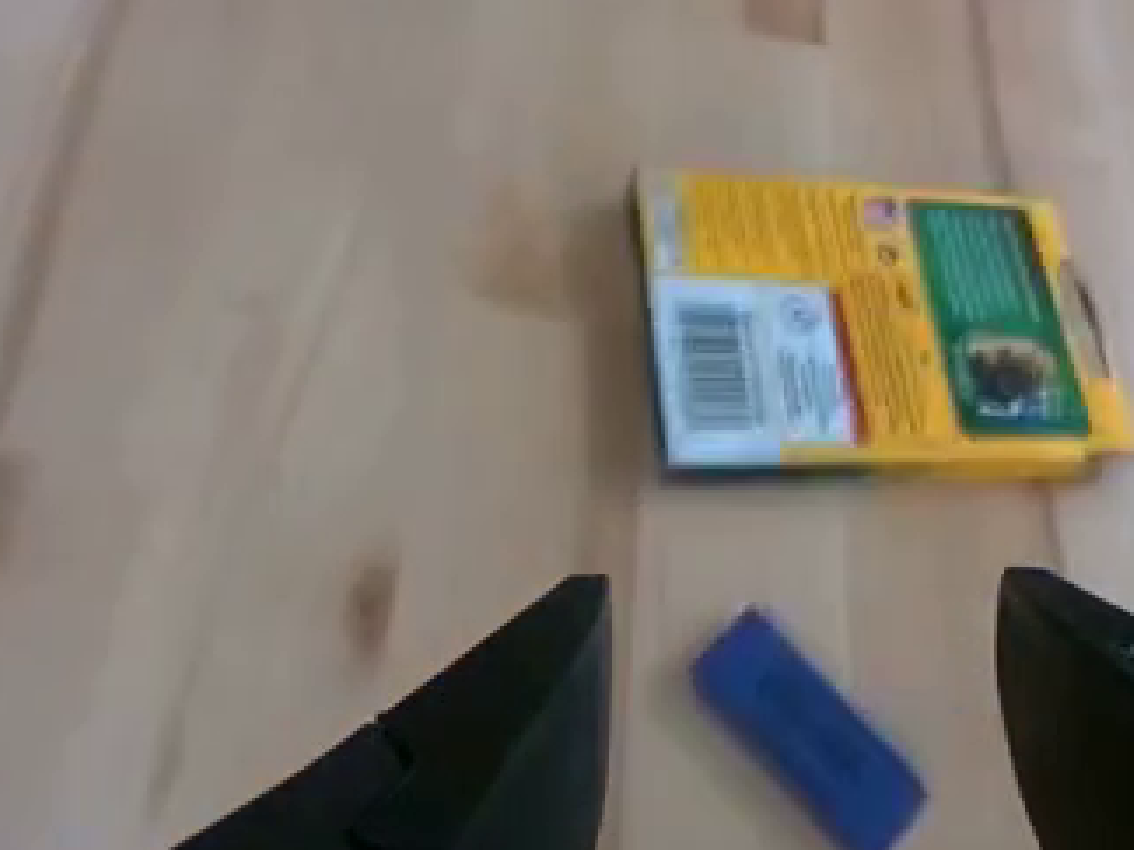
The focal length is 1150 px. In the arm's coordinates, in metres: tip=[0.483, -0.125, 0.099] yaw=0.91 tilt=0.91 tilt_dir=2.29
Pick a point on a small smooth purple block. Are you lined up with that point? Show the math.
Small smooth purple block: pixel (806, 736)
Where the gripper would land if lowered vertically: (630, 843)
Error right in the image: about 0.031 m
Error up in the image: about 0.020 m
Image right, in the arm's axes = (cos(yaw), sin(yaw)) = (cos(0.91), sin(0.91)) = (0.614, 0.790)
Image up, in the arm's axes = (-sin(yaw), cos(yaw)) = (-0.790, 0.614)
Move = error right * image right + error up * image up = 0.031 * (0.614, 0.790) + 0.020 * (-0.790, 0.614) = (0.003, 0.037) m
Target = tip + move = (0.483, -0.125) + (0.003, 0.037) = (0.486, -0.088) m
Length of the move = sqrt(0.003^2 + 0.037^2) = 0.037 m
Lined up (within 0.02 m)? 0.037 >= 0.02, so no
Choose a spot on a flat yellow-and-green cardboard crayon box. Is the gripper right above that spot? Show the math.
Flat yellow-and-green cardboard crayon box: pixel (883, 372)
Where the gripper would land if lowered vertically: (630, 843)
Error right in the image: about 0.049 m
Error up in the image: about 0.099 m
Image right, in the arm's axes = (cos(yaw), sin(yaw)) = (cos(0.91), sin(0.91)) = (0.614, 0.790)
Image up, in the arm's axes = (-sin(yaw), cos(yaw)) = (-0.790, 0.614)
Move = error right * image right + error up * image up = 0.049 * (0.614, 0.790) + 0.099 * (-0.790, 0.614) = (-0.048, 0.099) m
Target = tip + move = (0.483, -0.125) + (-0.048, 0.099) = (0.435, -0.026) m
Length of the move = sqrt((-0.048)^2 + 0.099^2) = 0.110 m
Lined up (within 0.02 m)? 0.110 >= 0.02, so no
